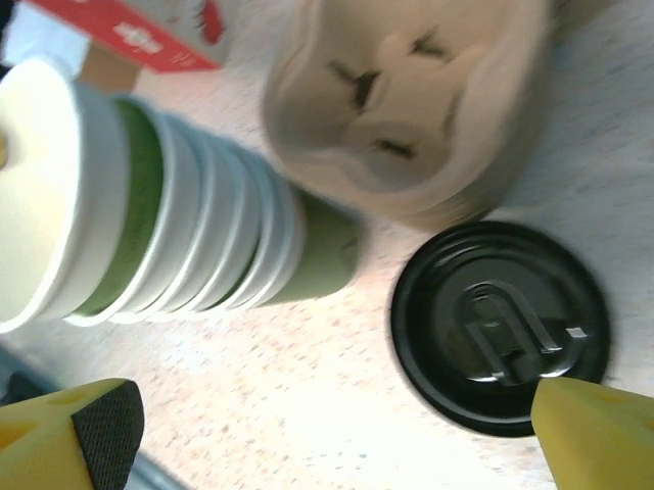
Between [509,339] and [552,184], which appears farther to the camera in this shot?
[552,184]

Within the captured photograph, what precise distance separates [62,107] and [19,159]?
0.146 ft

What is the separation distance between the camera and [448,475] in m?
0.235

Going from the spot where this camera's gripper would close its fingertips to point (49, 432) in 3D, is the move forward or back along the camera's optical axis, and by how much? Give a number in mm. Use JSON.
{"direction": "back", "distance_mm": 27}

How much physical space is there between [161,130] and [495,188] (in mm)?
136

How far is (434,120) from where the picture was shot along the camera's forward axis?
0.584 ft

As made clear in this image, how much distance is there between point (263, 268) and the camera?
17.1 centimetres

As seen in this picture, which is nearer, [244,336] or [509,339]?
[509,339]

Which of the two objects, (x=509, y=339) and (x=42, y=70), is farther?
(x=509, y=339)

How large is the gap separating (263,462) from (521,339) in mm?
222

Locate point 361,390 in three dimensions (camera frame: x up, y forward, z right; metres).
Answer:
(-0.096, 0.270, 0.022)

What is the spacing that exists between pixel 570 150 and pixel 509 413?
150 mm

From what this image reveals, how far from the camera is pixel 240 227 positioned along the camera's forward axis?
0.154 m

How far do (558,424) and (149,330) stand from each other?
1.259 feet

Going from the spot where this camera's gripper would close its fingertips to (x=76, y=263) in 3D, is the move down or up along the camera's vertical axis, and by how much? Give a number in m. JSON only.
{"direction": "up", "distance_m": 0.030}

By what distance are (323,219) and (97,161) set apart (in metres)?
0.134

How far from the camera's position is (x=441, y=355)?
19.7cm

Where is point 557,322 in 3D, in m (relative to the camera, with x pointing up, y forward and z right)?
(-0.032, 0.172, 0.099)

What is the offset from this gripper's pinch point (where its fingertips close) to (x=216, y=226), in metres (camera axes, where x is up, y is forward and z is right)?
(0.043, 0.052, -0.042)

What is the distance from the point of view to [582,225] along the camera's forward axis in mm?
216

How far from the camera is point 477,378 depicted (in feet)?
0.605

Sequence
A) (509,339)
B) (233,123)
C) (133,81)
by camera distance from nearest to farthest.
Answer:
(509,339) < (233,123) < (133,81)

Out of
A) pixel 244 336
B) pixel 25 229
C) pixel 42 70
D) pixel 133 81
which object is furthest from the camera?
pixel 133 81

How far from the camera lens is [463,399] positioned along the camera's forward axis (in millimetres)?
177

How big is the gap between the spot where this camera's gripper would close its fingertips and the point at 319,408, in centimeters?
20.7

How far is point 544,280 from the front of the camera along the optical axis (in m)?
0.177

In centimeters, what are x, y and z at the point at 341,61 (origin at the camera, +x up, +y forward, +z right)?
(8.6, 18.2, 0.6)
